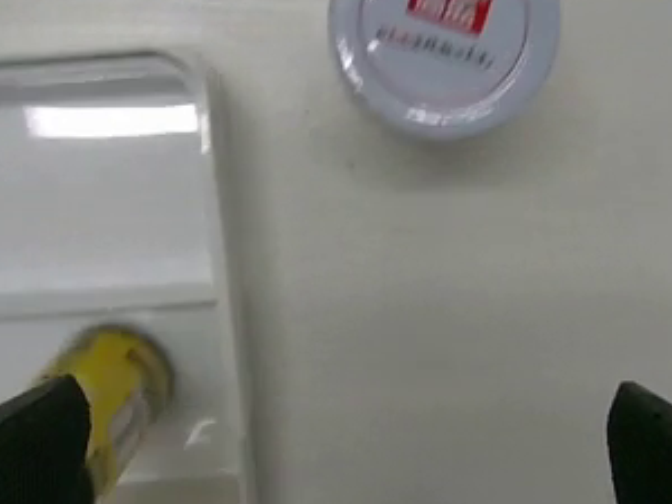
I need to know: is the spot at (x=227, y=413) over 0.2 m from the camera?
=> yep
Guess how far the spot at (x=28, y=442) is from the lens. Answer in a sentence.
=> The range from the camera to the spot at (x=28, y=442) is 0.128 m.
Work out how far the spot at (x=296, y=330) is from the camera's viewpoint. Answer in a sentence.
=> The depth of the spot at (x=296, y=330) is 0.342 m.
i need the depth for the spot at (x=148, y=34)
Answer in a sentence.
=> The spot at (x=148, y=34) lies at roughly 0.325 m from the camera.
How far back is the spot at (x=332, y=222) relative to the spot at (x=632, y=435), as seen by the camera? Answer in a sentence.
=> The depth of the spot at (x=332, y=222) exceeds that of the spot at (x=632, y=435) by 0.204 m.
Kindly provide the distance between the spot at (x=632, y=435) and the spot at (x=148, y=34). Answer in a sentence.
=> Measured in 3D, the distance from the spot at (x=632, y=435) to the spot at (x=148, y=34) is 0.248 m.
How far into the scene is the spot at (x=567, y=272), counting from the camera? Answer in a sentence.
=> The z-distance from the camera to the spot at (x=567, y=272) is 0.336 m.
